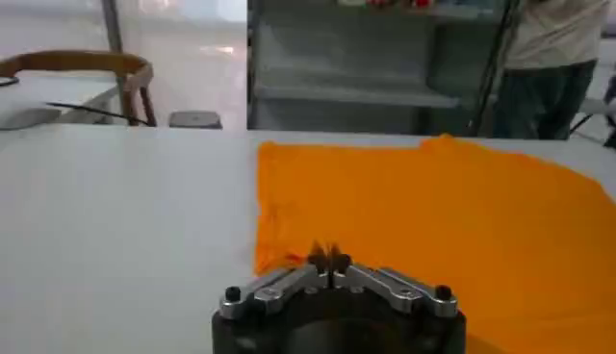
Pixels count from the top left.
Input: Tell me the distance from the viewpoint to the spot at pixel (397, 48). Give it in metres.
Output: Depth: 1.615 m.
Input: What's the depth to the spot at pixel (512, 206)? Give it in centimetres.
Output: Its depth is about 44.2 cm.
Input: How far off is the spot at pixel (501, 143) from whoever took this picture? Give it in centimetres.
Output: Roughly 69.5 cm.
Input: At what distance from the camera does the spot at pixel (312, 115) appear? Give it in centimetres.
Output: About 169.8 cm.
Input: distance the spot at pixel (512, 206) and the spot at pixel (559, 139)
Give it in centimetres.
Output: They're about 119.3 cm apart.
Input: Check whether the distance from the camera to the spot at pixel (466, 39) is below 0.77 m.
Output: Nope
